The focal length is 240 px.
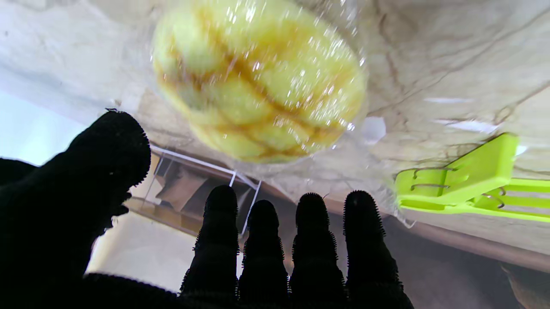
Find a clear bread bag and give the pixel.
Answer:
(262, 81)

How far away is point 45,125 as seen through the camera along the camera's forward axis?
853 millimetres

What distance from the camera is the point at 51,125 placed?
34.02 inches

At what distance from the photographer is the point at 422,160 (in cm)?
20.0

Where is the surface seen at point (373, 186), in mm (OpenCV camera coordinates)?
(151, 34, 340)

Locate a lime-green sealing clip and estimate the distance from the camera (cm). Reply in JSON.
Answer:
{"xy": [468, 177], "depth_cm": 15.9}

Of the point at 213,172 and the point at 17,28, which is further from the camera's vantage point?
the point at 213,172

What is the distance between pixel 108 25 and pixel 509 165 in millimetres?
266

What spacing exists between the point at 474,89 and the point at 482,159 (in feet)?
0.21

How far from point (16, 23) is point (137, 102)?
0.13 metres

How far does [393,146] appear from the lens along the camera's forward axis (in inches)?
7.49

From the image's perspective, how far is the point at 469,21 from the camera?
7.8 centimetres

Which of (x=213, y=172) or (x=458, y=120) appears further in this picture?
(x=213, y=172)

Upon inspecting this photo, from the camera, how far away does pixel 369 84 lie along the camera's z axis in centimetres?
12.8

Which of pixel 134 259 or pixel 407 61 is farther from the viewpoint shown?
pixel 134 259

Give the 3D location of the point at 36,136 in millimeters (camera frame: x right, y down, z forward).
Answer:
(-849, -95, 844)

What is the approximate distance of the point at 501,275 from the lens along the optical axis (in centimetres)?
41.0

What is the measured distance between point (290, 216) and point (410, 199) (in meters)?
0.43

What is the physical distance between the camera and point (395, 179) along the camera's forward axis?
271 millimetres
